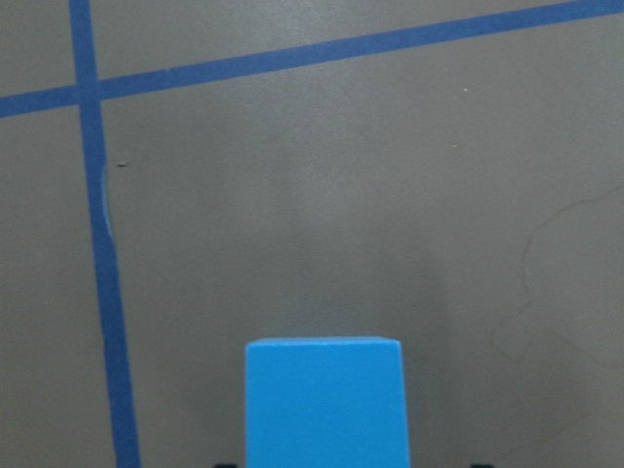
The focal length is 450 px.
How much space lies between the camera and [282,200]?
0.655 feet

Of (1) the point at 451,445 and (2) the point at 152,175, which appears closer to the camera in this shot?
(1) the point at 451,445

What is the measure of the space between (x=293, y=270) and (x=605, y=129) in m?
0.158

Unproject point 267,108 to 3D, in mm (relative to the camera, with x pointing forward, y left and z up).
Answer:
(208, 21, 57)

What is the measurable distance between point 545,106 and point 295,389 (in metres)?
0.172

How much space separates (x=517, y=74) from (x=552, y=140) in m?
0.036

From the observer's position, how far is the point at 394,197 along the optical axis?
20.0 cm

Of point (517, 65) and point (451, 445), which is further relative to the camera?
point (517, 65)

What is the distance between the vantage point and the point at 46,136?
0.671 ft

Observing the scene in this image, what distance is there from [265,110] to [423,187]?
80mm

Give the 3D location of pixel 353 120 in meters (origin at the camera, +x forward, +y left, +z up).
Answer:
(0.207, -0.019, 0.052)

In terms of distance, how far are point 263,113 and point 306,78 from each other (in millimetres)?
26

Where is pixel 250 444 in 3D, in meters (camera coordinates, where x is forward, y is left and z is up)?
(0.133, 0.018, -0.062)

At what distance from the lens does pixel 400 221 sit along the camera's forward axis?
19.8 centimetres

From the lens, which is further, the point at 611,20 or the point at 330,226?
the point at 611,20

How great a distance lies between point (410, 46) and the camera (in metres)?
0.214

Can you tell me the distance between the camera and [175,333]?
18.9 cm

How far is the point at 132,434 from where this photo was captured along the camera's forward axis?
181mm

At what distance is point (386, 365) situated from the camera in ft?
0.450

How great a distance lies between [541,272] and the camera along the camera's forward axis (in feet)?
0.639

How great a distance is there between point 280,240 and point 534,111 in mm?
132
